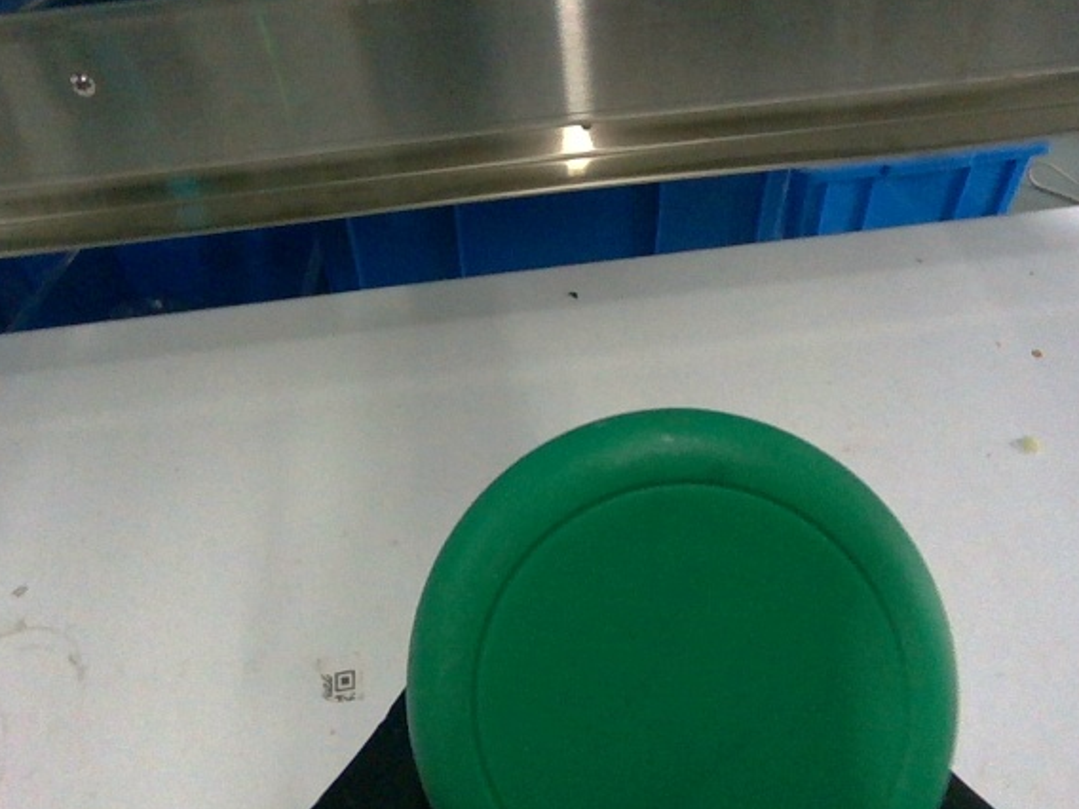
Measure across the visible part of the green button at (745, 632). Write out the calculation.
True size: about 4.7 cm
Endpoints: (413, 632), (950, 632)
Size in pixels = 950 - 413 = 537 px
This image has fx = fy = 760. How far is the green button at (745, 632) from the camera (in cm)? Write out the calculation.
Depth = focal length * true size / size in pixels = 760 * 4.7 / 537 = 6.7 cm
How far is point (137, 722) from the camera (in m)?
0.290
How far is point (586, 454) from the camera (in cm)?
6.4
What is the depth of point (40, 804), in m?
0.273
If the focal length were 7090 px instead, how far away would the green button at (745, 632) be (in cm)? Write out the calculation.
Depth = focal length * true size / size in pixels = 7090 * 4.7 / 537 = 62.1 cm
